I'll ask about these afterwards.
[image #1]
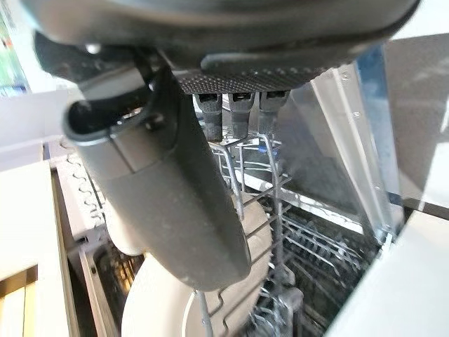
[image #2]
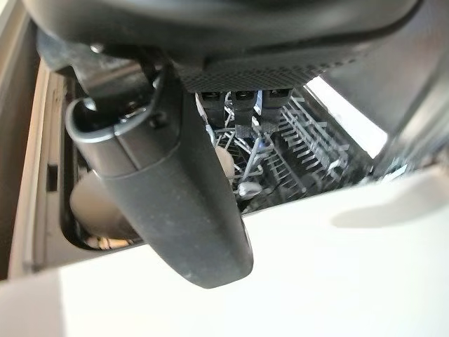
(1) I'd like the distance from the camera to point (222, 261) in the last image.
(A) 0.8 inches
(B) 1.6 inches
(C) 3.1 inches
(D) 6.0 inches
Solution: (C)
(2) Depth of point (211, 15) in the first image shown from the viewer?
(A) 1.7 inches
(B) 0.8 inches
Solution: (A)
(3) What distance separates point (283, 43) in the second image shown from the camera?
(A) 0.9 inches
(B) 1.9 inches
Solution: (B)
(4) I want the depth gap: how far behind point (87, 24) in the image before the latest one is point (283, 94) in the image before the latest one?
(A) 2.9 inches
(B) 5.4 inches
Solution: (A)
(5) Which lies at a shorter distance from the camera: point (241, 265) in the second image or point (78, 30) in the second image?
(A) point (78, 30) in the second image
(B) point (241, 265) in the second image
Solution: (A)
